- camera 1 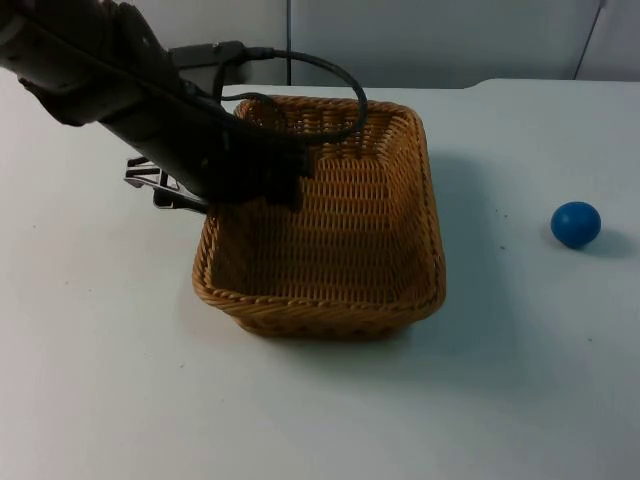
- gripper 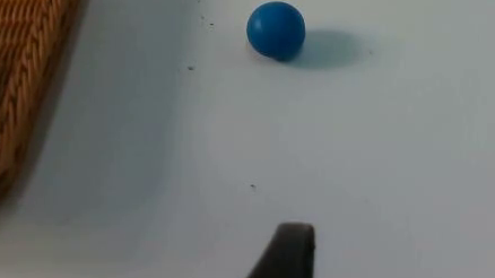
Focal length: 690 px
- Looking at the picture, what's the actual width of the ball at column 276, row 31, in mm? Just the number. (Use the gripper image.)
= 43
